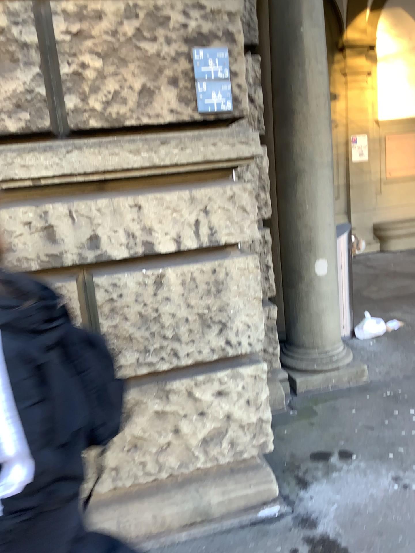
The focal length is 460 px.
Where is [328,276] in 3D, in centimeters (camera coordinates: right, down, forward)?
(90, 5, 339)

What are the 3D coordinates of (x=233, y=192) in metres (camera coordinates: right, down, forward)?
(0.11, -0.32, 1.90)

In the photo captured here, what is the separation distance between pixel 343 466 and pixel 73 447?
184cm

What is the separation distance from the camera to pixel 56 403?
1.03 metres

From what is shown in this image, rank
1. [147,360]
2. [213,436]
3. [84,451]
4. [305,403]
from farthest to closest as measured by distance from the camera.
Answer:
[305,403] > [213,436] > [147,360] > [84,451]

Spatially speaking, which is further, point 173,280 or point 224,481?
point 224,481

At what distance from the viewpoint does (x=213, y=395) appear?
205cm

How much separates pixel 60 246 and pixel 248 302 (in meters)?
0.83

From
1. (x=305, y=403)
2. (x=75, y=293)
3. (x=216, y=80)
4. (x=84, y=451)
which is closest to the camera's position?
(x=75, y=293)

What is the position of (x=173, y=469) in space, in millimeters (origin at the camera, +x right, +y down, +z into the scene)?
(-154, 907, 2092)

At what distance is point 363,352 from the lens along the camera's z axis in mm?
3904

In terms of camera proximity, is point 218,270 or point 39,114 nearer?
point 39,114

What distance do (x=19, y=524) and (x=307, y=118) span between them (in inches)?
111

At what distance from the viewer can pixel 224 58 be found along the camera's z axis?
1799mm

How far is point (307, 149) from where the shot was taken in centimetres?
313

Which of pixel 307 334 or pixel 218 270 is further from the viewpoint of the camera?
pixel 307 334

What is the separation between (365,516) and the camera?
208 cm

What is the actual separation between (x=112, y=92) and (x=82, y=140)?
214 millimetres

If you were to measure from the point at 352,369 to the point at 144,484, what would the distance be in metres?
1.98

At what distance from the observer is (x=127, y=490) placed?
2.03 metres

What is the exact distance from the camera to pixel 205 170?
1934 millimetres

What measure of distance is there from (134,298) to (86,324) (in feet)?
1.83

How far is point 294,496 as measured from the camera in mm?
2248
